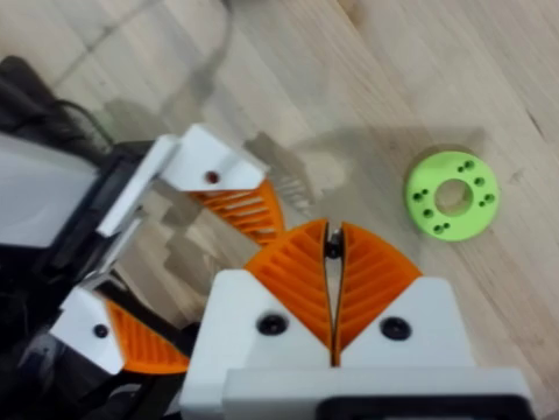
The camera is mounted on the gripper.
The estimated distance from the surface at (536,196) to the surface at (162,230) is 395 millimetres.
The estimated depth of the surface at (508,343) from the camera is 457 millimetres.
The 3D distance between the surface at (519,77) and the surface at (163,124) comes to 357 millimetres.
The distance between the lens and the surface at (48,86) is 450 millimetres.
In this image, the depth of the surface at (163,124) is roughly 443 millimetres.
Going straight from the surface at (48,86) to the surface at (508,343) covers 559 millimetres.
